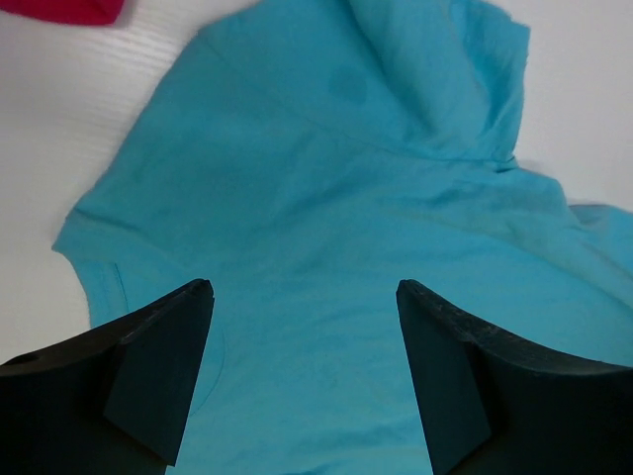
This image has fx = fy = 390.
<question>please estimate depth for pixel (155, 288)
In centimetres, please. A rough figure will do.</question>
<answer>Around 25 cm</answer>
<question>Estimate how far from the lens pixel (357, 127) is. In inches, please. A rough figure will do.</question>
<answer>Around 9 in</answer>
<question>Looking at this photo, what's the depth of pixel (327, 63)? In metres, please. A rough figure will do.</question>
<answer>Around 0.21 m</answer>
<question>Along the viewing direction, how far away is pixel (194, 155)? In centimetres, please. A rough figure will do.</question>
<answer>Around 22 cm</answer>
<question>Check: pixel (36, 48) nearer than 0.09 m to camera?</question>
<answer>No</answer>
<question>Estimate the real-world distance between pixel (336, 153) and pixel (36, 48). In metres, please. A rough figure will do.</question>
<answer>Around 0.16 m</answer>
